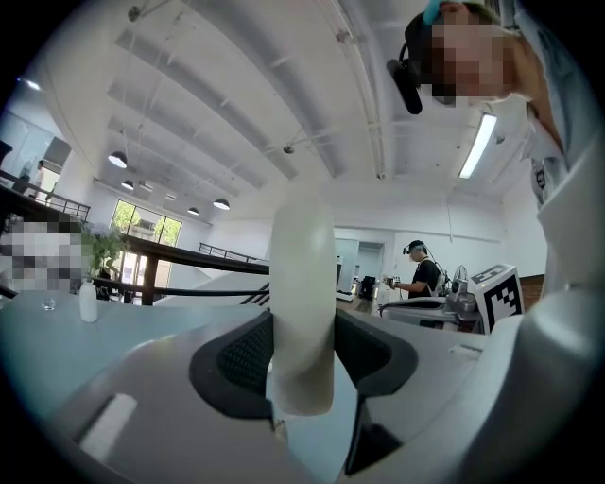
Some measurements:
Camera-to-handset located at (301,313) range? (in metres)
0.08 m
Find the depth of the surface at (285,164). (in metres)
3.81 m
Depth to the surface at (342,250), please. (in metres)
4.90 m
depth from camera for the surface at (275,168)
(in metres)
4.01 m
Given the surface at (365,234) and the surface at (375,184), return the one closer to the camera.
The surface at (375,184)
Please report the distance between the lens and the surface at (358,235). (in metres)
4.63 m
